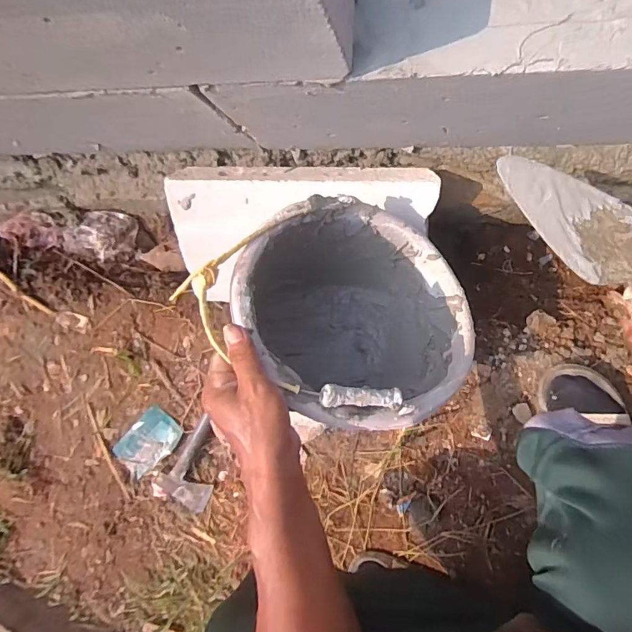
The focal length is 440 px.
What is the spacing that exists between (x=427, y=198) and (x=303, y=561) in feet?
1.39

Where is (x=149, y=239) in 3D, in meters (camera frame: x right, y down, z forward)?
(-0.332, -0.159, 0.955)

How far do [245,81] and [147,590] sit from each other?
0.82 meters

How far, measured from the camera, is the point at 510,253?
29.33 inches

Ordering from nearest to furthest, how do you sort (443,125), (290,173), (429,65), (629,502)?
1. (629,502)
2. (429,65)
3. (443,125)
4. (290,173)

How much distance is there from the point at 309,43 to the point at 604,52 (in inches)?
10.21

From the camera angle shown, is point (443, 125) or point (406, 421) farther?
point (443, 125)

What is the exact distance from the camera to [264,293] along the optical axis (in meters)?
0.61

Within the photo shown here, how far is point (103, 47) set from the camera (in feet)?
1.33

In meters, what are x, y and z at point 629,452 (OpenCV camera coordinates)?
(0.176, 0.076, 0.226)

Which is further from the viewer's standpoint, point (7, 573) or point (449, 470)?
point (7, 573)

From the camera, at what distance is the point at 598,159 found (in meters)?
0.53

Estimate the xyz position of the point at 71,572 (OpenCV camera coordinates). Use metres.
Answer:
(-0.432, 0.465, 0.880)

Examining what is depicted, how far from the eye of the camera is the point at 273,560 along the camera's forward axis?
34.1 centimetres

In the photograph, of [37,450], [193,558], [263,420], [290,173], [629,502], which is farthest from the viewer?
[37,450]

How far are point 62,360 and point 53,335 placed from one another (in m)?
0.05

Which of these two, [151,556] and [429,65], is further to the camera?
[151,556]

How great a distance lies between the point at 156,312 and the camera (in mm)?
789

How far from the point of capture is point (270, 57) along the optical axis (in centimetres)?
40.4

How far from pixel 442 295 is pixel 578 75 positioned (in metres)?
0.28

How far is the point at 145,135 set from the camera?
2.154ft

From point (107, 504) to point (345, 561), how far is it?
44.2cm

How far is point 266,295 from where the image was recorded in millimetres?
615
